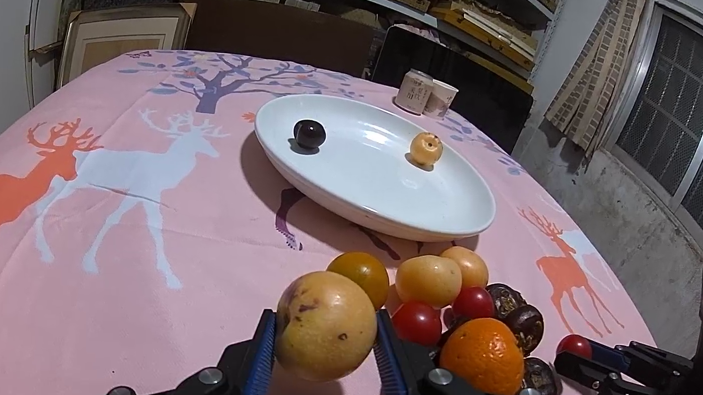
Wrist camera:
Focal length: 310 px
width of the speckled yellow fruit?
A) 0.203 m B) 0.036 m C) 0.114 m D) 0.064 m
B
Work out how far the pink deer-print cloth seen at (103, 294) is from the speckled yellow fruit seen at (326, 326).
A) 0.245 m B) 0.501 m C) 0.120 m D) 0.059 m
C
